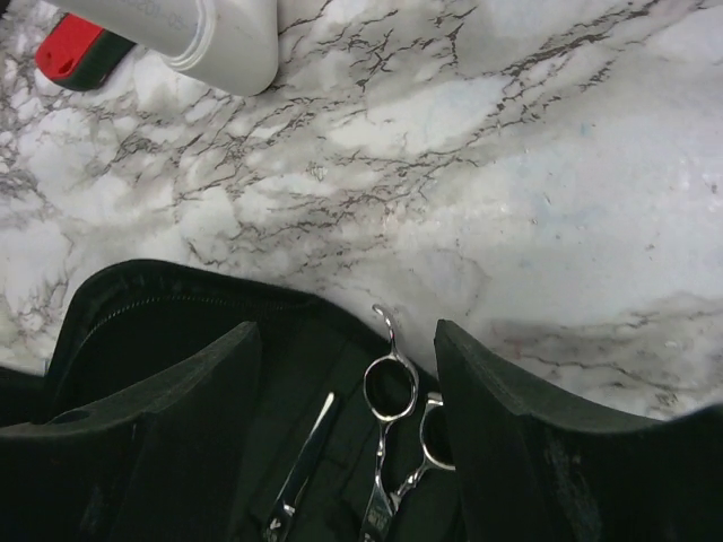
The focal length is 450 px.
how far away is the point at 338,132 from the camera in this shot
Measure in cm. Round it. Around 20 cm.
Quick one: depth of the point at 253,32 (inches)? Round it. Around 7 in.
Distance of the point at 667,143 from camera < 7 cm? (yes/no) No.
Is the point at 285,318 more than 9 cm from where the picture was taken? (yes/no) Yes.
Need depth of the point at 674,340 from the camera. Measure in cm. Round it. Around 14 cm.
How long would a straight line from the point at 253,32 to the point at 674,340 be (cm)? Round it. Around 19 cm.
